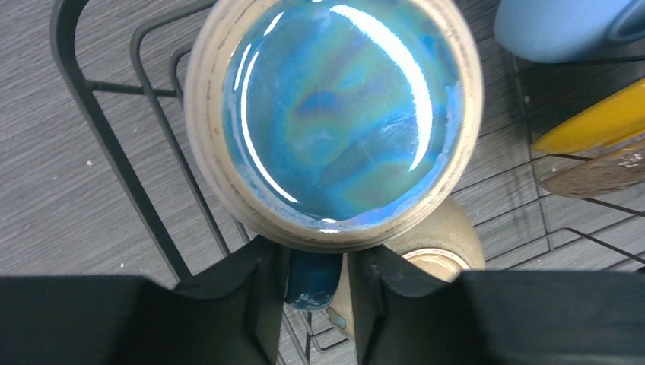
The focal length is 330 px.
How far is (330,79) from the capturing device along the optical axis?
0.298ft

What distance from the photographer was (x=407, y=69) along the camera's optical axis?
91 millimetres

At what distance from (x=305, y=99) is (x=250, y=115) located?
16 mm

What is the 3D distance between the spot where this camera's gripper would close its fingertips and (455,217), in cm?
7.6

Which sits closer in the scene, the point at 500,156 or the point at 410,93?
the point at 410,93

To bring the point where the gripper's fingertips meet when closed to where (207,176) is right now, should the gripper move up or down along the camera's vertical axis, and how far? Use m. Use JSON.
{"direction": "up", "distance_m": 0.020}

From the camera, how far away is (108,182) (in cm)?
21.4

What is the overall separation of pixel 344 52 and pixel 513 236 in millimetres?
244

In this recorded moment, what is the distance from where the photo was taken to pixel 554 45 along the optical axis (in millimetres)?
158

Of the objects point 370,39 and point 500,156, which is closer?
point 370,39

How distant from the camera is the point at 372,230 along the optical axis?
0.099 m

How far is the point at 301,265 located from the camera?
11.8 cm

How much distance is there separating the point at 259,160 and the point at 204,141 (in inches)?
0.63

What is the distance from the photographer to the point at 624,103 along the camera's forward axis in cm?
14.4

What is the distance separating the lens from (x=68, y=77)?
98mm

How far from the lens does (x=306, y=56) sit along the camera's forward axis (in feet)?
0.291

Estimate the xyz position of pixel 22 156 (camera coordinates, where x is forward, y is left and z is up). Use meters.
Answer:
(0.204, 0.188, 0.017)

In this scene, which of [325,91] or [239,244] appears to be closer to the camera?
[325,91]

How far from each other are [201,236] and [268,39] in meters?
0.178

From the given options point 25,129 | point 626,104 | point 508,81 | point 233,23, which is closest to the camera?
point 233,23

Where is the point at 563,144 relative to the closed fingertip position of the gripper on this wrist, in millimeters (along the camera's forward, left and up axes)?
(28, -134, 40)

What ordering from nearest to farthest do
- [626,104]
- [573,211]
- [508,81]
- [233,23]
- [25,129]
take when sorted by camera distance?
[233,23] → [626,104] → [25,129] → [508,81] → [573,211]

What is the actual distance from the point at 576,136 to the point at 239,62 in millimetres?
172

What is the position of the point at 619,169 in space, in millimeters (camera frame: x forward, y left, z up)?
(166, -152, 7)

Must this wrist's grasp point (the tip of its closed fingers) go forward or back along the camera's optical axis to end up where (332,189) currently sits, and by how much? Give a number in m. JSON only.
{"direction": "back", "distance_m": 0.052}

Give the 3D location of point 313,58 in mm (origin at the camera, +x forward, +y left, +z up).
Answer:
(89, 2, 34)
